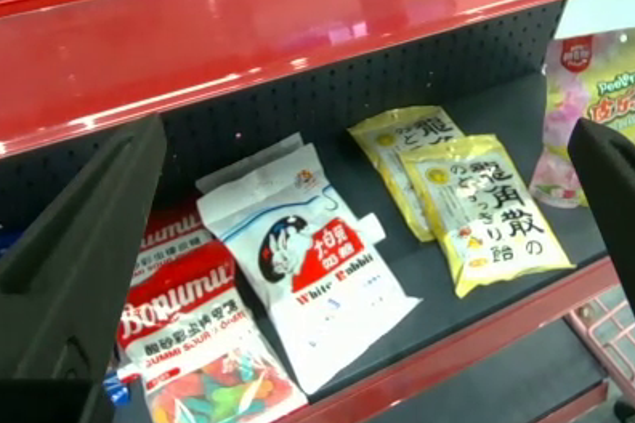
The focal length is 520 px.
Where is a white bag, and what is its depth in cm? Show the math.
Pixel: (294, 236)
Endpoints: (259, 169), (365, 348)
Size in pixels = sqrt((365 - 259)**2 + (348 - 169)**2) = 208 px
Actual size ~ 21.4 cm
Distance from the camera = focal length * actual size / size in pixels = 520 * 21.4 / 208 = 53.5 cm
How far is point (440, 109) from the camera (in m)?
0.71
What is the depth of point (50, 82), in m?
0.15
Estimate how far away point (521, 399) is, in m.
0.85
